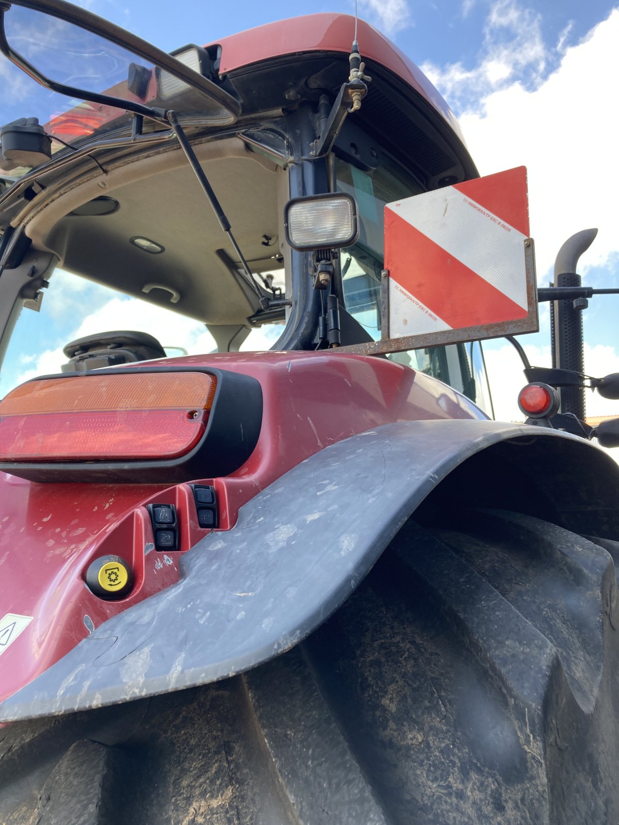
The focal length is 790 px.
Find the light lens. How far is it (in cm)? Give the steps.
Pixel: (321, 222)
Edges: (287, 226), (356, 218)
Size in the image = √((356 - 287)² + (226 - 218)²) = 69 px
Physical size ≈ 13.5 cm
Distance from the camera = focal length × physical size / size in the image = 790 × 13.5 / 69 = 154.6 cm
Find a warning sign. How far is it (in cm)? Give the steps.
Pixel: (457, 266)
Edges: (393, 351), (525, 168)
Size in the image = √((525 - 393)² + (351 - 168)²) = 226 px
Physical size ≈ 43.5 cm
Distance from the camera = focal length × physical size / size in the image = 790 × 43.5 / 226 = 152.1 cm
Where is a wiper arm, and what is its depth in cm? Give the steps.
Pixel: (215, 204)
Edges: (169, 111), (266, 308)
Size in the image = √((266 - 169)² + (308 - 111)²) = 220 px
Physical size ≈ 50.0 cm
Distance from the camera = focal length × physical size / size in the image = 790 × 50.0 / 220 = 179.5 cm
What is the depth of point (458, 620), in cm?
111.2
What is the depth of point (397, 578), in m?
1.202
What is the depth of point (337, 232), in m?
1.523
